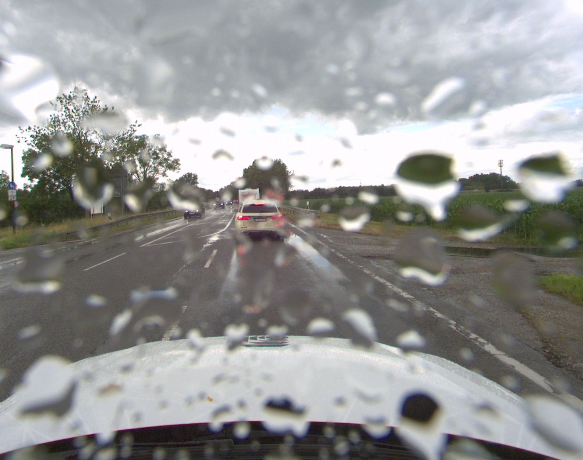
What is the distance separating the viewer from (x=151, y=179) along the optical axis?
1834 inches

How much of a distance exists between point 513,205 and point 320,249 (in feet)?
36.4

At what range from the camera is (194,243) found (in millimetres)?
13044

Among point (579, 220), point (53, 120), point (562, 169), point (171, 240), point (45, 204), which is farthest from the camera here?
point (45, 204)

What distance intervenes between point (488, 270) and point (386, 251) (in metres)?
2.70

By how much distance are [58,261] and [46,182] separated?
50366 mm

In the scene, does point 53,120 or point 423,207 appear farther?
point 53,120

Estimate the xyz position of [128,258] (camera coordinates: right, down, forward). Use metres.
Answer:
(-4.50, 0.77, 9.87)

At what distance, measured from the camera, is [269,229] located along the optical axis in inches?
521

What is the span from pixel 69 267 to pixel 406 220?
2206 cm

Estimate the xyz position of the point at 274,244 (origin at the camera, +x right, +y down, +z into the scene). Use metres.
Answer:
(-0.69, 0.45, 12.97)

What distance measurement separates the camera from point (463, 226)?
19.2 metres

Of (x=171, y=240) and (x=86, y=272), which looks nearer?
(x=86, y=272)

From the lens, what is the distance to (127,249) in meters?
12.1

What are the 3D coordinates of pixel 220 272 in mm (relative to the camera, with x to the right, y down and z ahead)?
(-1516, 862, 7730)

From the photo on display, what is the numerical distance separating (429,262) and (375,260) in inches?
48.9

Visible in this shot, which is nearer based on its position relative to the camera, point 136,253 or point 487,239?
point 136,253

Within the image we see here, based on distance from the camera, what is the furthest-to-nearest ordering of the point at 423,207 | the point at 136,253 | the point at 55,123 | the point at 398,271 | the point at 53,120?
the point at 53,120
the point at 55,123
the point at 423,207
the point at 136,253
the point at 398,271

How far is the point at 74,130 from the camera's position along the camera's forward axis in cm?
2889

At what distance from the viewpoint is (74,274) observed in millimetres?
7828

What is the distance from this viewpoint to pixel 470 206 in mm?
20181

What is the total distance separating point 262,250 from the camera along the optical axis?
36.1ft

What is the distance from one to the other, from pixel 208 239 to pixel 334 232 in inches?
206
